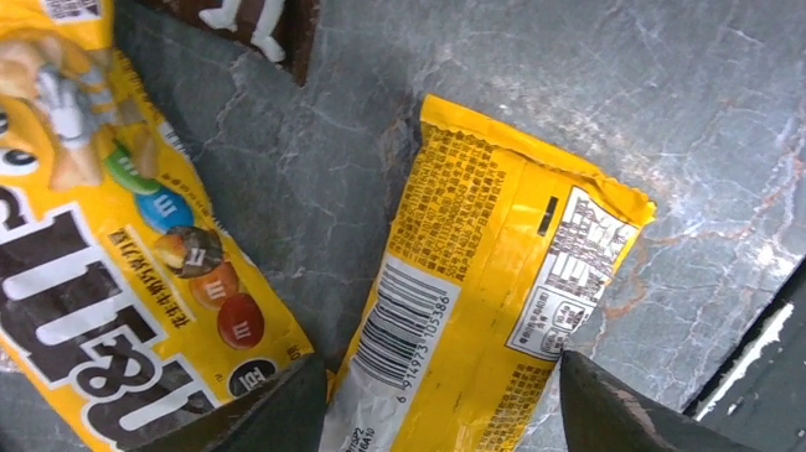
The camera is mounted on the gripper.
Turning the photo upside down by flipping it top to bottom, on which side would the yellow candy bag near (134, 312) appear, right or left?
Left
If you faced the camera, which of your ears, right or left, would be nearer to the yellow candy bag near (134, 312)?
Right
